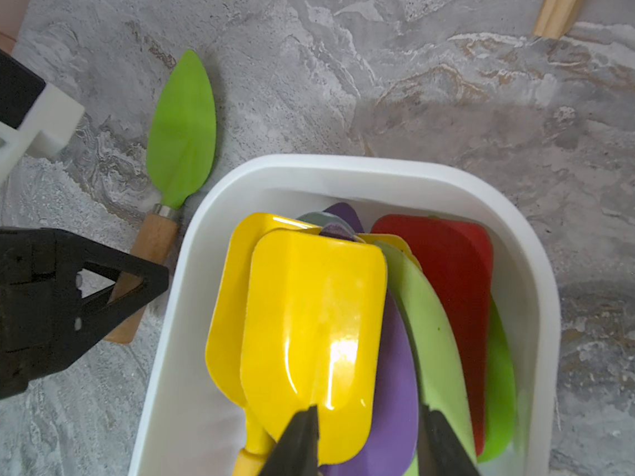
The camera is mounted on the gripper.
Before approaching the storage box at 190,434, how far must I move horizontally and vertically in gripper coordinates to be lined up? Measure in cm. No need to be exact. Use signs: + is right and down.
(-9, 8)
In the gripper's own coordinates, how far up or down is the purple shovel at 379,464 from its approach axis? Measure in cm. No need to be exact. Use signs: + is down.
5
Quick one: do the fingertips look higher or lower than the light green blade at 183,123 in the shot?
lower
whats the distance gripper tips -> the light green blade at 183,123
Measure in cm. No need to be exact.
26
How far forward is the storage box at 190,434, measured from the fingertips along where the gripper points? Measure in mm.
53
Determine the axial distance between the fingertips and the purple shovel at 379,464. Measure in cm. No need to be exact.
2
